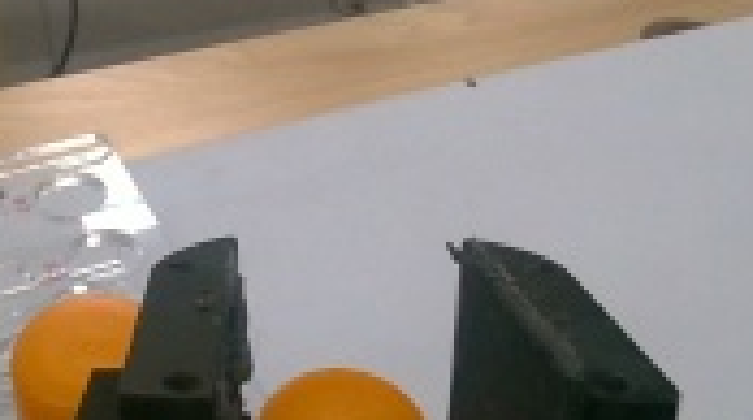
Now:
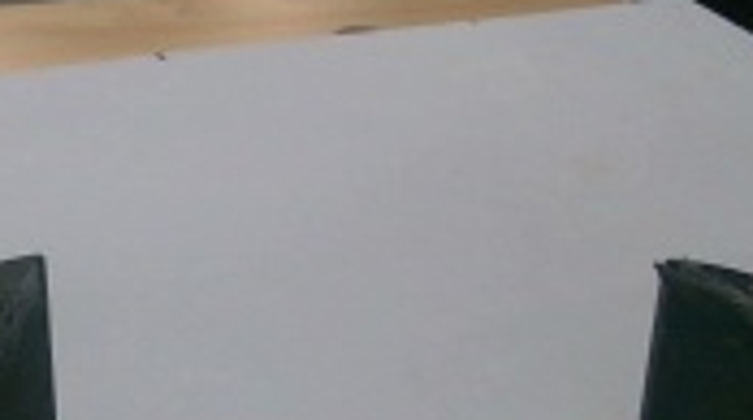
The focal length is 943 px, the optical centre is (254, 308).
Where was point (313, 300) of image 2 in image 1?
[702, 378]
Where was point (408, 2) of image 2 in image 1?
out of view
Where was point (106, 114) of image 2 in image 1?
[426, 158]
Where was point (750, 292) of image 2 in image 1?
on the gripper
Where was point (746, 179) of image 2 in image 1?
out of view
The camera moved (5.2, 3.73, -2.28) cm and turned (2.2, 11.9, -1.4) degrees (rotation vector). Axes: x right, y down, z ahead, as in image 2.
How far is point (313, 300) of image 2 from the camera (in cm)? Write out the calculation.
In image 1: (702, 378)
Lens distortion: small
With the camera's turn undone = (702, 378) rotated by (-2.2, -11.9, 1.4) degrees = (480, 416)
Shift in x = 480 − 313 = 167 px
Pixels from centre = 480 − 254 = 226 px
Depth = (focal length × move right − pixels from centre × move ahead) / shift = (943 × 5.2 − 226 × (-2.28)) / 167 = (4903.6 − (-515.28)) / 167 = 5418.88 / 167 = 32.4 cm
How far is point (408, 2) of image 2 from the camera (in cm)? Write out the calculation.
In image 1: out of view, so can't triangulate
Estimated depth ≈ 58.3 cm
